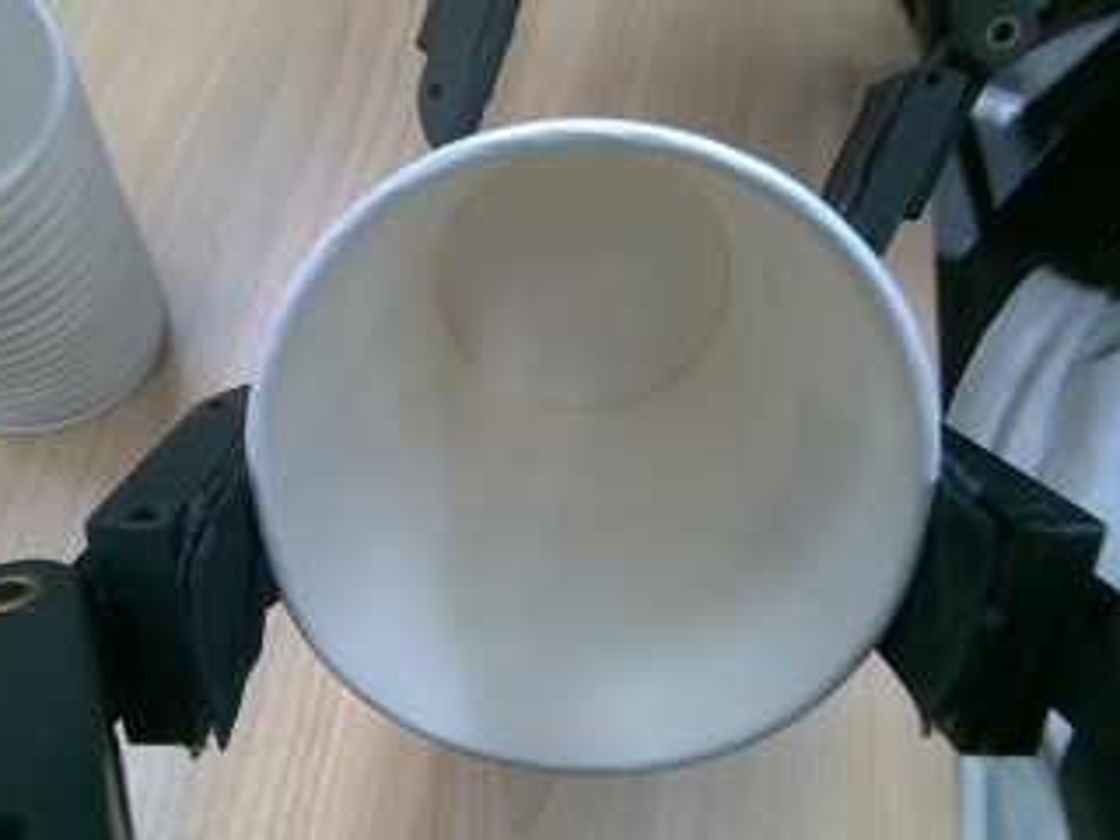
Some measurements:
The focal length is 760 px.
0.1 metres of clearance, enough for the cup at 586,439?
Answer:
yes
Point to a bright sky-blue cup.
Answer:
no bright sky-blue cup visible
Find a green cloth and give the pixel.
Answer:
not in the image
